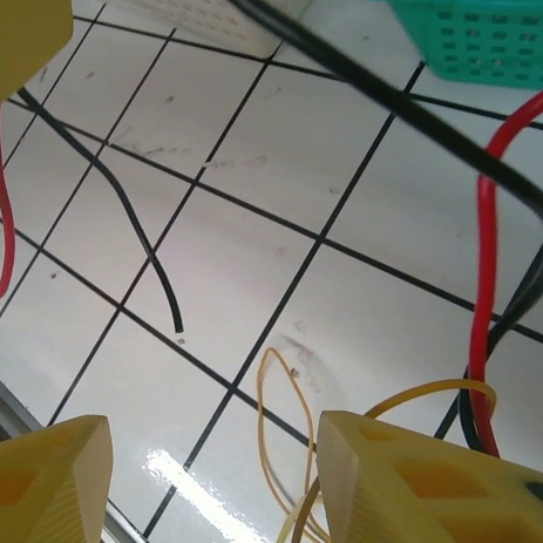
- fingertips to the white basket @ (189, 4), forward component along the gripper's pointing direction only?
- 288 mm.
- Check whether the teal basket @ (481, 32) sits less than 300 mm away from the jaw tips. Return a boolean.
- True
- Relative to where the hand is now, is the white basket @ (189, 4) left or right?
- Left.
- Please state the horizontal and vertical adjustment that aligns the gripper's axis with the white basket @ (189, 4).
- 13 mm to the left; 92 mm up.
